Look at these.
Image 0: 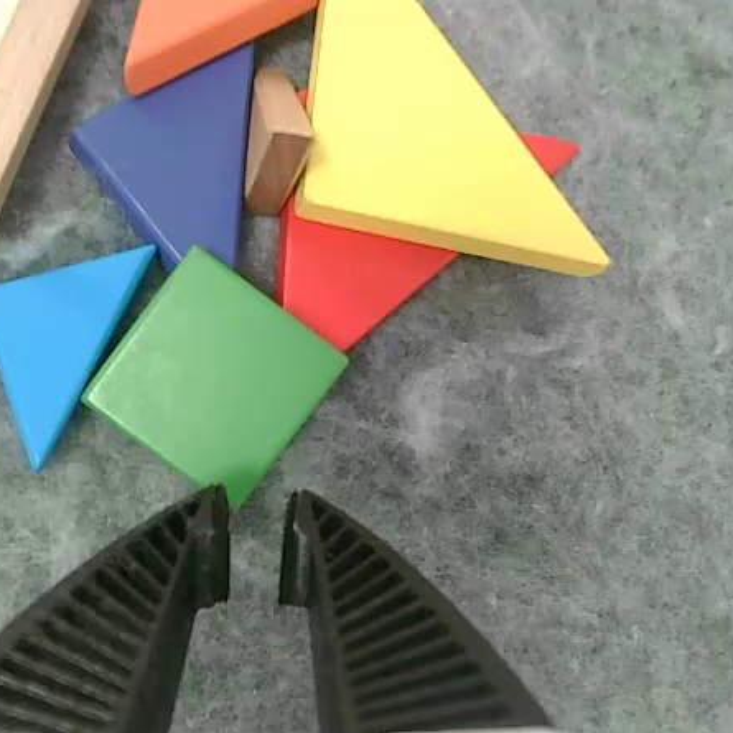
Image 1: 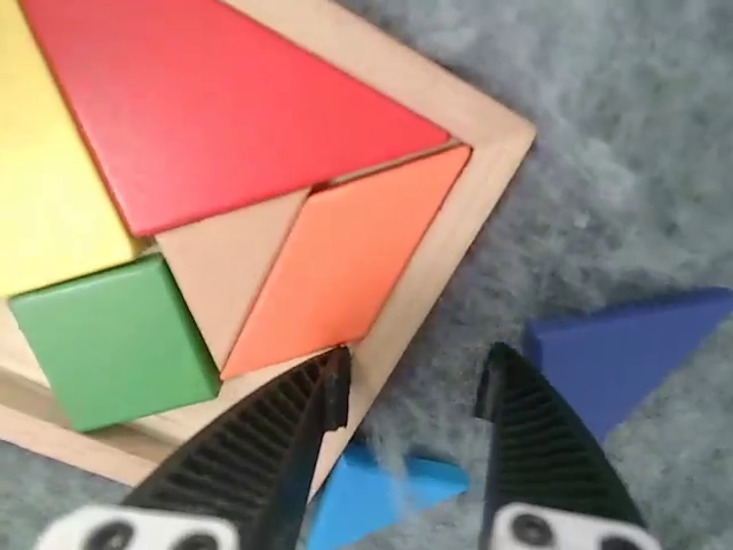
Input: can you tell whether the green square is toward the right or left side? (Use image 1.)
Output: left
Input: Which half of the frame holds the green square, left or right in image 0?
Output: left
